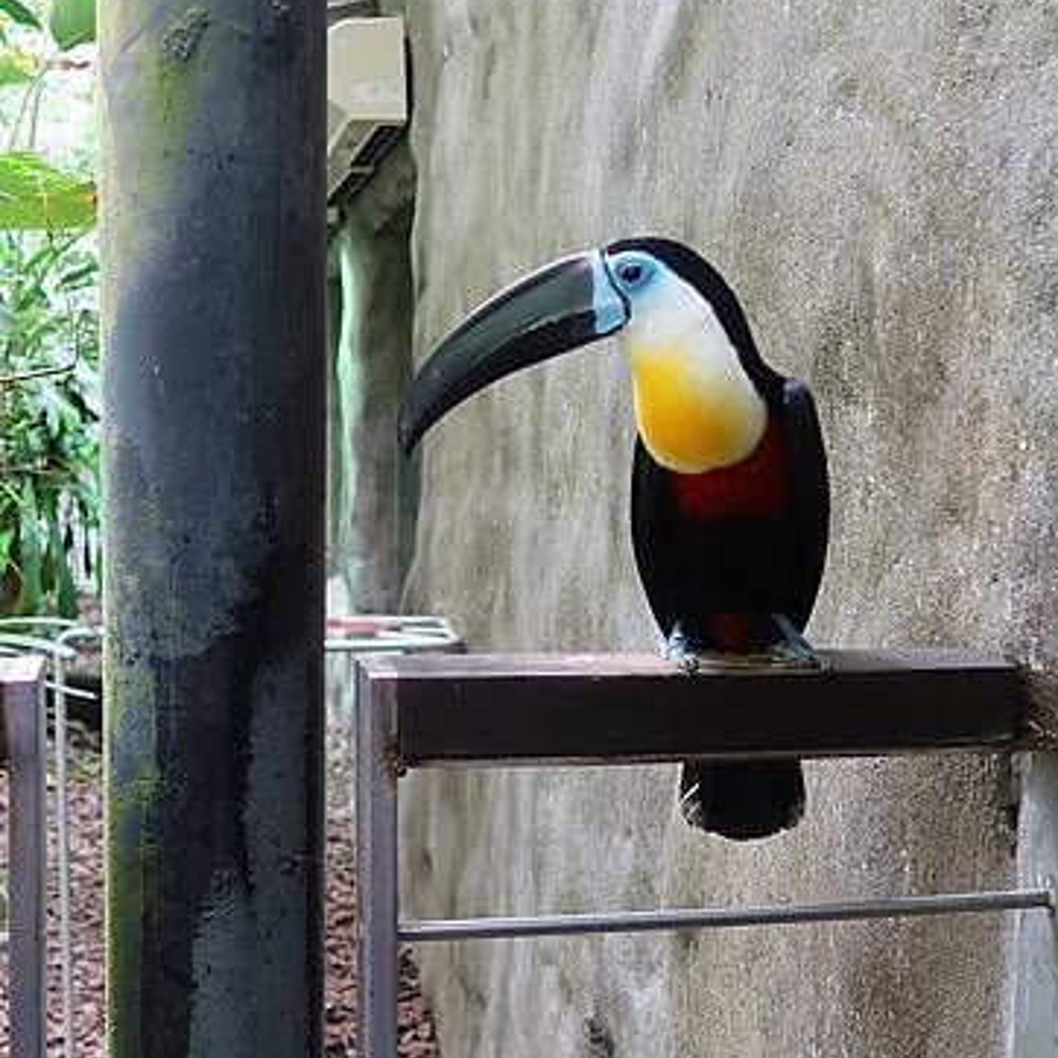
Input: closer to camera: point <884, 1012> or the metal railing near <726, 729>?
Output: The metal railing near <726, 729>.
Input: closer to camera: point <957, 396> or the wooden ledge near <688, 708>?
Output: The wooden ledge near <688, 708>.
Input: closer to camera: the vertical metal post near <375, 977> or point <968, 986>?
Output: The vertical metal post near <375, 977>.
Input: From the vertical metal post near <375, 977>, how far is the wooden ledge near <688, 708> (metres)? A rough figure will do.
Output: 0.2 m.
Input: Point <778, 501> is how far from the camera (metres)? A rough figure will do.
Output: 1.7 m.
Input: Taking depth into account, what's the distance between the metal railing near <726, 729> and point <778, 501> (metres)? A rough figure will do.
Output: 0.2 m.
Input: Find the real distance, not the image one, between point <884, 1012> and point <957, 396>. In metres, please. A rough figure will do.
Output: 0.4 m.
